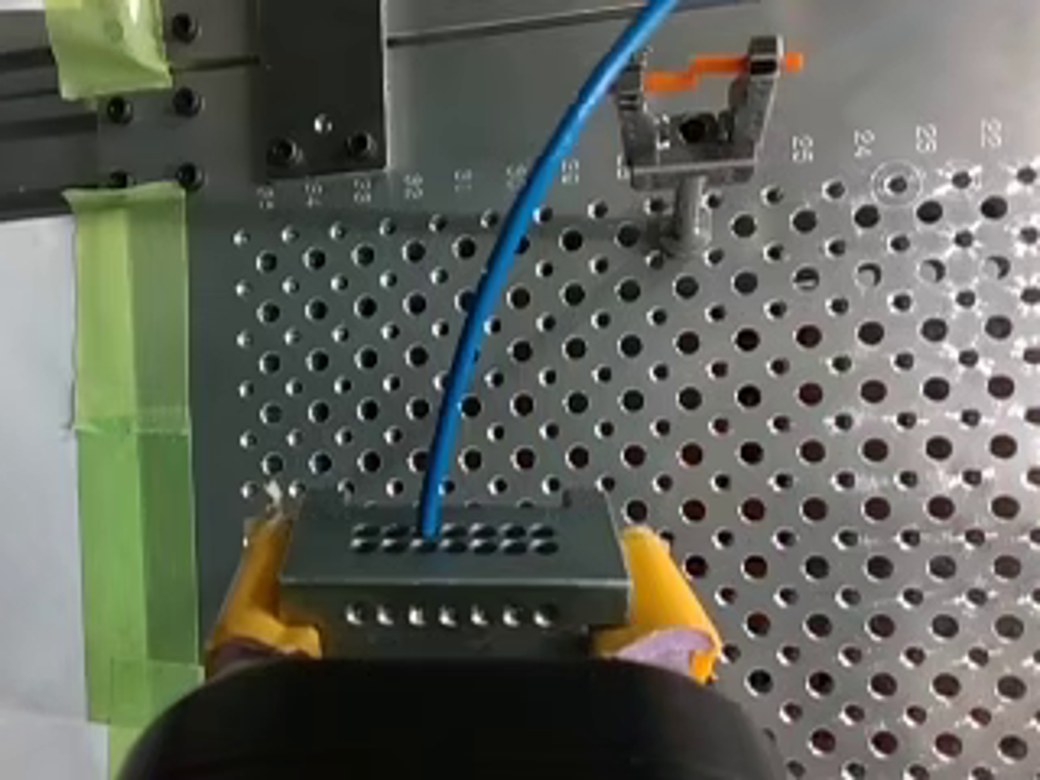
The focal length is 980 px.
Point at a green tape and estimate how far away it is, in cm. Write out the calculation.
Pixel: (99, 66)
Endpoints: (53, 51), (159, 37)
Apparent span = √((159 − 53)² + (51 − 37)²) = 107 px
Actual span ≈ 4.6 cm
Distance = focal length × actual span / apparent span = 980 × 4.6 / 107 = 42.1 cm
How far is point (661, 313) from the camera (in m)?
0.36
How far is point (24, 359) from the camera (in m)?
0.41
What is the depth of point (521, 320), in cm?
36.4
